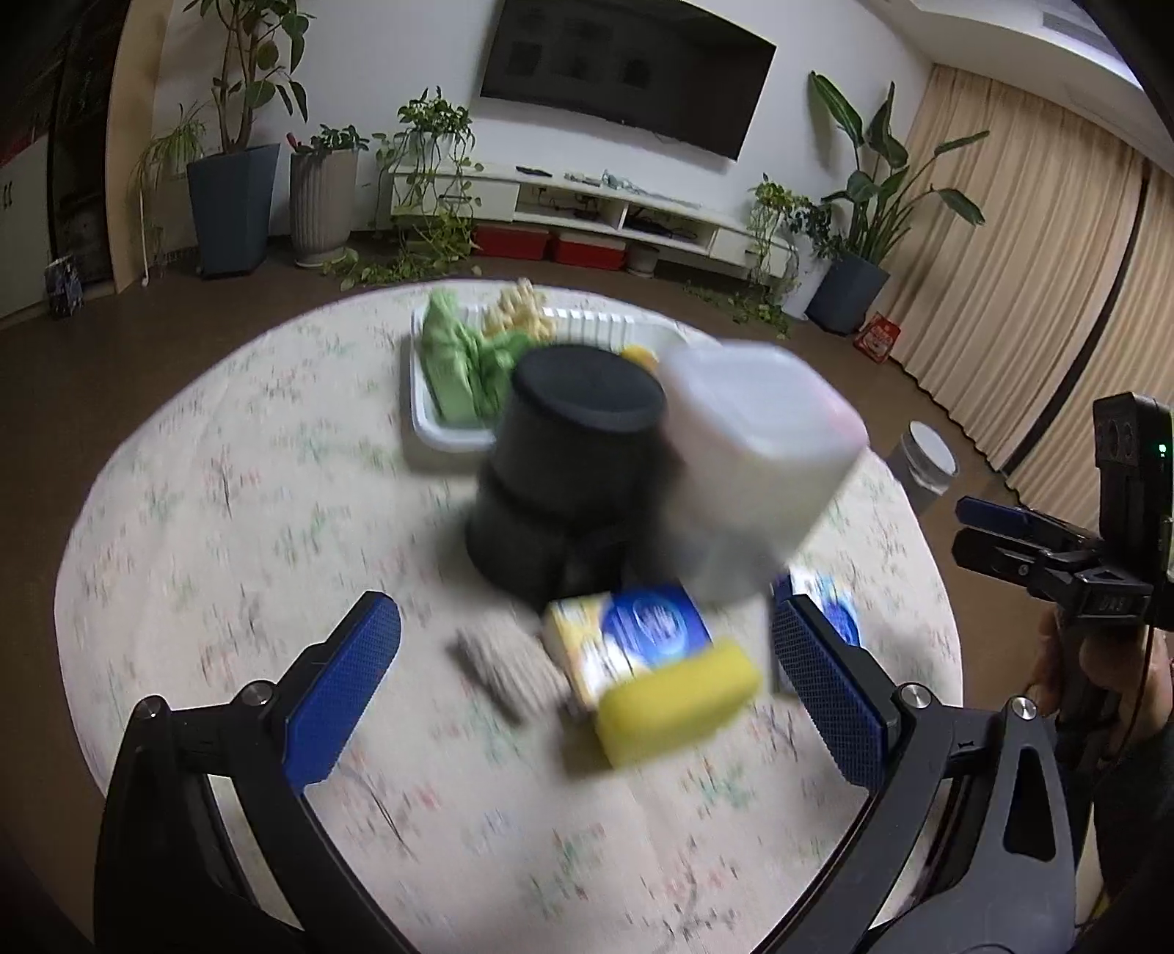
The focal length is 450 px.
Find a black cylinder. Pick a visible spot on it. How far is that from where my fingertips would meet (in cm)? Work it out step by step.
Where the fingertips would meet: pixel (582, 587), depth ≈ 13.1 cm
Black cylinder: pixel (564, 470), depth ≈ 17.9 cm
Forward = object depth − fingertip depth = 17.9 − 13.1 = 4.8 cm
Right of the fingertips ≈ -0.7 cm
Down from the fingertips ≈ -3.4 cm
Distance = √(forward² + right² + down²) = √(4.8² + (-0.7)² + (-3.4)²) = 5.9 cm
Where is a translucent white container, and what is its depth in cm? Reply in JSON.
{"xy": [756, 455], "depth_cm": 17.2}
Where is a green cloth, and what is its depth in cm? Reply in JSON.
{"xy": [455, 360], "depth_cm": 28.1}
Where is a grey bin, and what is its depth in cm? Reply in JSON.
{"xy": [924, 470], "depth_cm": 93.8}
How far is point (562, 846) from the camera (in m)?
0.14
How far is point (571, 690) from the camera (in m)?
0.18
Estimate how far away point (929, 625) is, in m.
0.28
